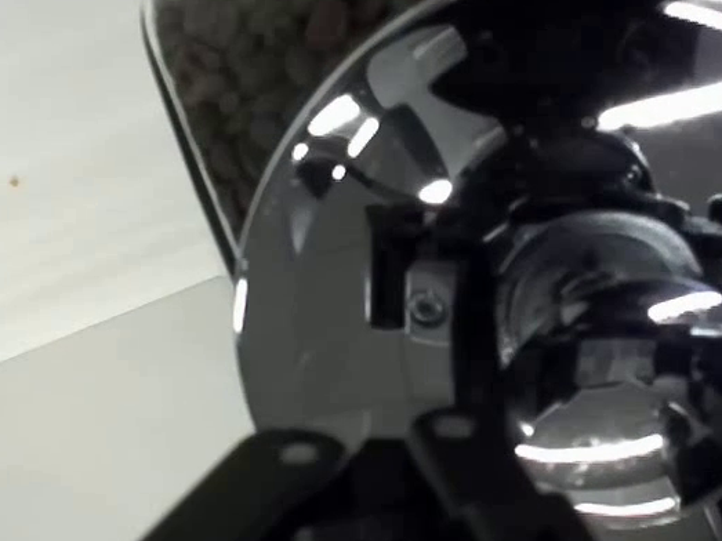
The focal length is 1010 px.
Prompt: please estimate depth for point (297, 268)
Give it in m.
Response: 0.180 m.

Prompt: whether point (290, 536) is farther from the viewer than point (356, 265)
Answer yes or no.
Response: No.

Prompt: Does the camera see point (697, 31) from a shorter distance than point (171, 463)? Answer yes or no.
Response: Yes.

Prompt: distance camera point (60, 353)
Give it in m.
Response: 0.439 m.

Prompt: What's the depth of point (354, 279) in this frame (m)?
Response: 0.177 m.

